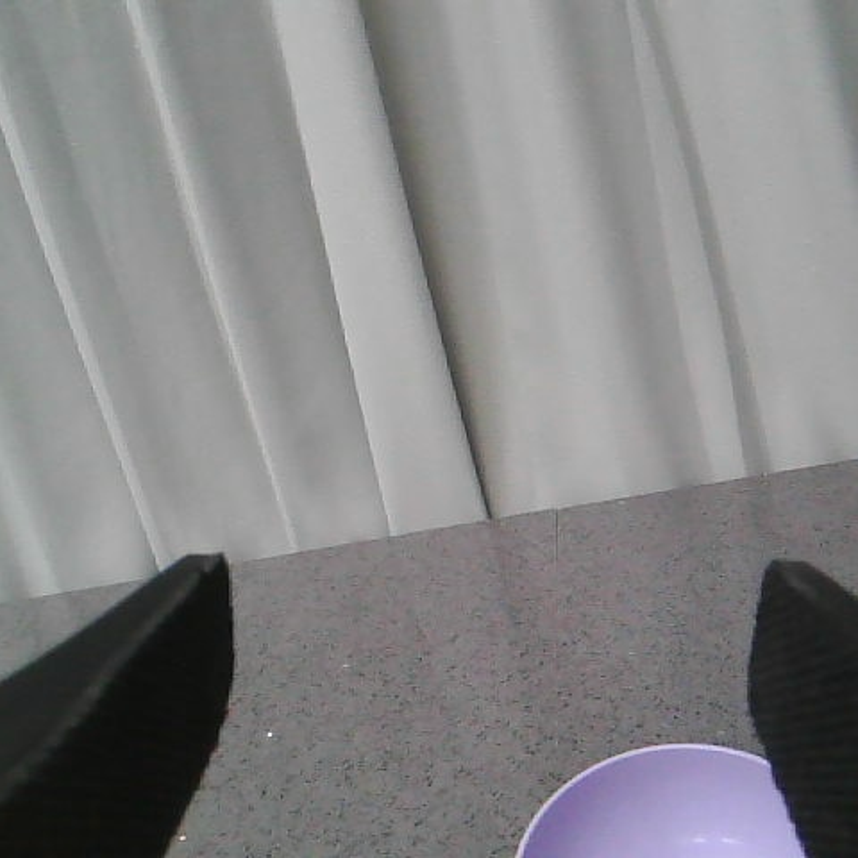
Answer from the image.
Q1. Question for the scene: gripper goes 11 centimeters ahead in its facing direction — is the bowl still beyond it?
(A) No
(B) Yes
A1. B

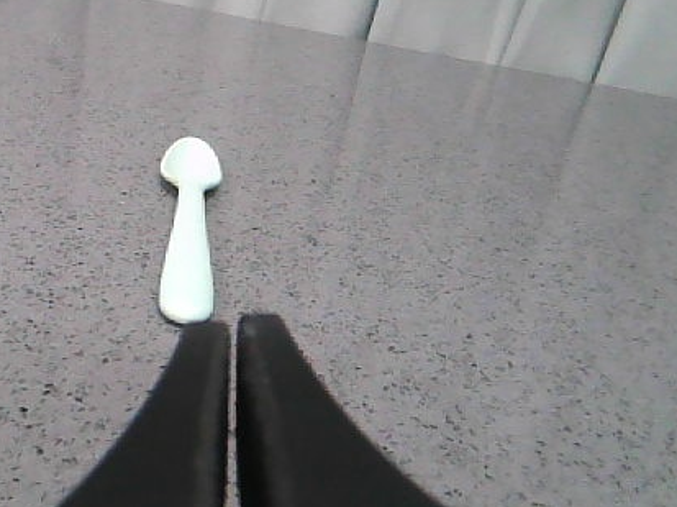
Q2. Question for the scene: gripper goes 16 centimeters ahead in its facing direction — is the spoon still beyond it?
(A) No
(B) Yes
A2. B

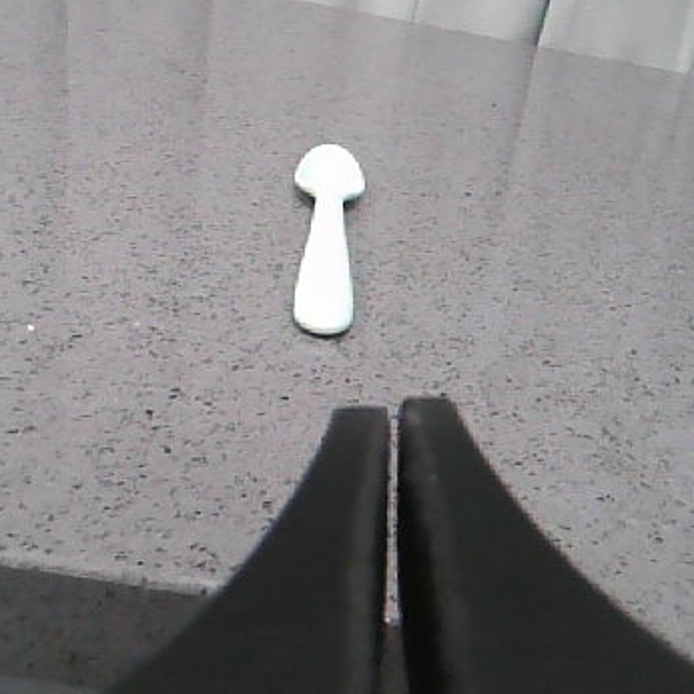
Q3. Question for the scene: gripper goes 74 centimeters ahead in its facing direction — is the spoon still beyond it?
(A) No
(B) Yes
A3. A

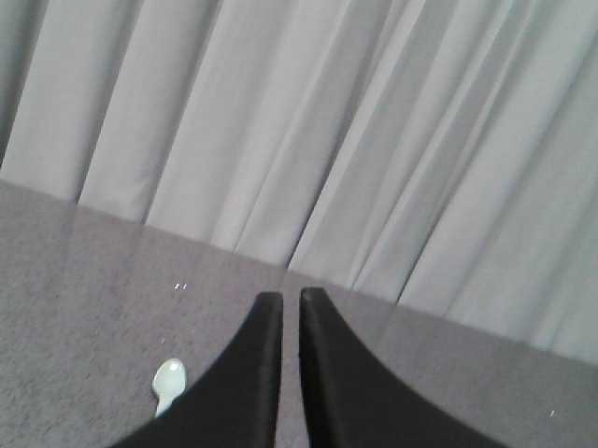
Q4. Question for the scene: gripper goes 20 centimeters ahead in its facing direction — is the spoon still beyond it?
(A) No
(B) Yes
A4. B

